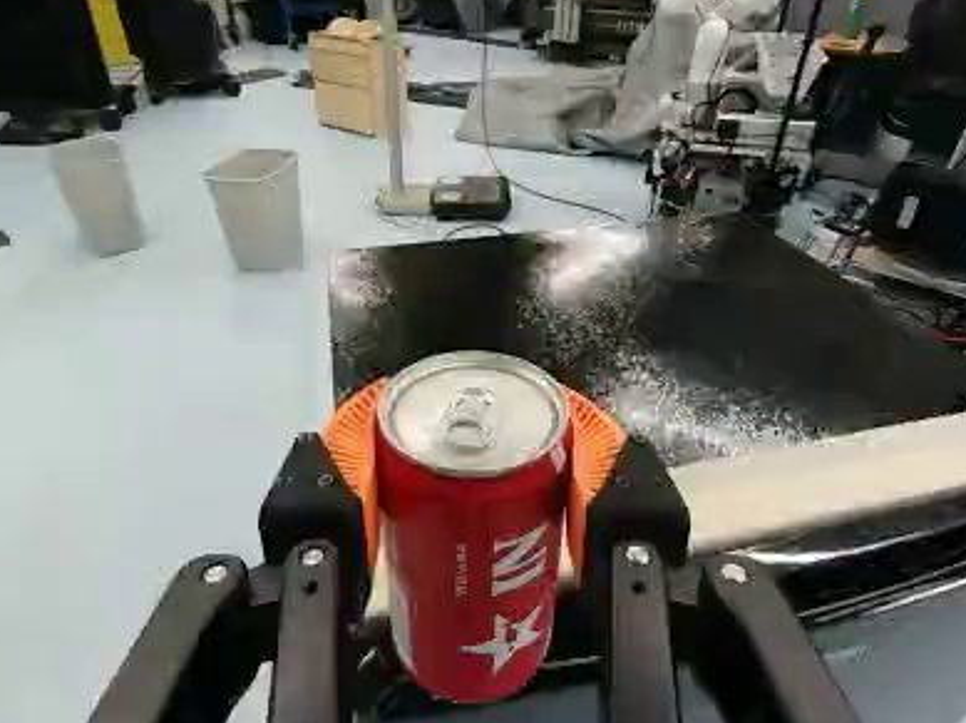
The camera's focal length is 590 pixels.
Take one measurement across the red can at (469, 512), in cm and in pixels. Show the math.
Actual size ≈ 11.4 cm
Opposite edges: (460, 699), (477, 354)
Size in pixels = sqrt((477 - 460)^2 + (699 - 354)^2) = 345 px
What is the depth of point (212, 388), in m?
1.657
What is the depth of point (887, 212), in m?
1.495
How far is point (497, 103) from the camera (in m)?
3.873
